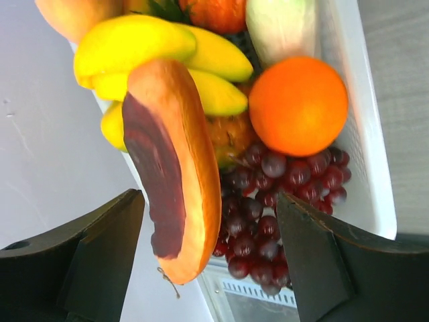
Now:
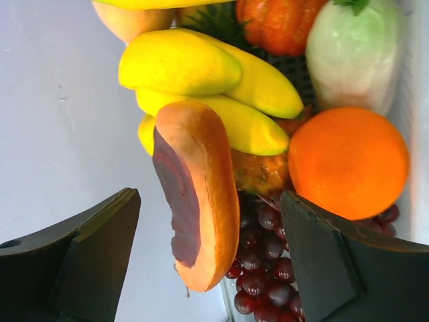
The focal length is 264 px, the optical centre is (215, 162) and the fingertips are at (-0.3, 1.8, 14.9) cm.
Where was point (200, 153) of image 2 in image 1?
[176, 101]
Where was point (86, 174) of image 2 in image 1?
[44, 190]
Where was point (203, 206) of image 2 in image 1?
[184, 162]
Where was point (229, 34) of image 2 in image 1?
[177, 17]
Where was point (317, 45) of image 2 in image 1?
[254, 7]
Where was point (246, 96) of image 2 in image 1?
[203, 64]
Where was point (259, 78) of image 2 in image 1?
[211, 45]
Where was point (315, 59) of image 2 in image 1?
[255, 20]
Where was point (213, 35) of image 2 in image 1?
[162, 17]
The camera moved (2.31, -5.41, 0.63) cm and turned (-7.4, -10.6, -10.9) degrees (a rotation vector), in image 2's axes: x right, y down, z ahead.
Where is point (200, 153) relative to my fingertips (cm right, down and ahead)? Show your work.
Match in image 1: (176, 101)
Lens distortion: small
Corrected for the turn = (176, 101) rotated by (7.4, 10.6, 10.9) degrees = (240, 62)
Disparity in y = 62 - 153 = -91 px
Pixels from centre = 62 - 162 = -100 px
Depth = (focal length * move down - pixels from centre * move ahead) / disparity = (264 * (-5.41) - (-100) * 0.63) / (-91) = (-1428.24 - (-63)) / (-91) = -1365.24 / (-91) = 15.0 cm
Right of the camera = (x - centre x) * depth / focal length = (200 - 215) * 15.0 / 264 = -0.9 cm
Down from the camera = (y - centre y) * depth / focal length = (153 - 162) * 15.0 / 264 = -0.5 cm
Offset = (right, down, depth) - fingertips = (-0.9, -0.5, 15.0) - (-0.3, 1.8, 14.9) = (-0.6, -2.3, 0.1) cm
Between the fingers? no
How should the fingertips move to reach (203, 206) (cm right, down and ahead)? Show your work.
Match in image 1: (184, 162)
Lens distortion: small
Corrected for the turn = (184, 162) rotated by (7.4, 10.6, 10.9) degrees = (237, 127)
Disparity in y = 127 - 206 = -79 px
Pixels from centre = 127 - 162 = -35 px
Depth = (focal length * move down - pixels from centre * move ahead) / disparity = (264 * (-5.41) - (-35) * 0.63) / (-79) = (-1428.24 - (-22.05)) / (-79) = -1406.19 / (-79) = 17.8 cm
Right of the camera = (x - centre x) * depth / focal length = (203 - 215) * 17.8 / 264 = -0.8 cm
Down from the camera = (y - centre y) * depth / focal length = (206 - 162) * 17.8 / 264 = 3.0 cm
Offset = (right, down, depth) - fingertips = (-0.8, 3.0, 17.8) - (-0.3, 1.8, 14.9) = (-0.5, 1.2, 2.9) cm
Between the fingers? no
